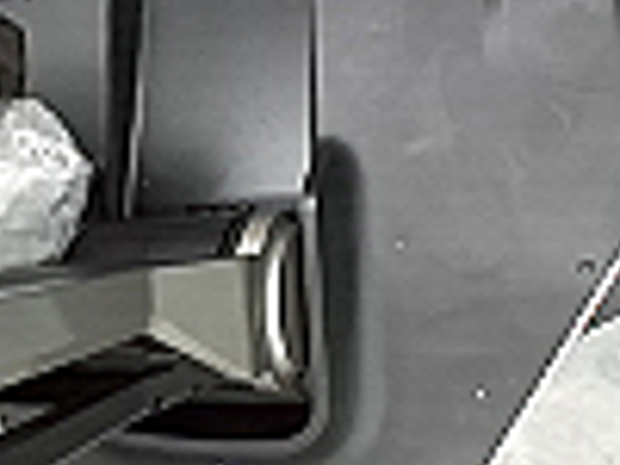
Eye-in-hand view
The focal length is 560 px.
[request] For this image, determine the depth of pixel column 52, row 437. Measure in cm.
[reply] 20.1
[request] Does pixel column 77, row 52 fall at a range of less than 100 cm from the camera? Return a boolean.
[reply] true
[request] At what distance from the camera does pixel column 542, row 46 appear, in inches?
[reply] 14.8
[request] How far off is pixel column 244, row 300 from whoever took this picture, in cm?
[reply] 31.3
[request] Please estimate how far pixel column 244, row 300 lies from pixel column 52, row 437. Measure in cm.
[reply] 13.0
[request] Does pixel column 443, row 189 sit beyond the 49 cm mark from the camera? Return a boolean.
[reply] false
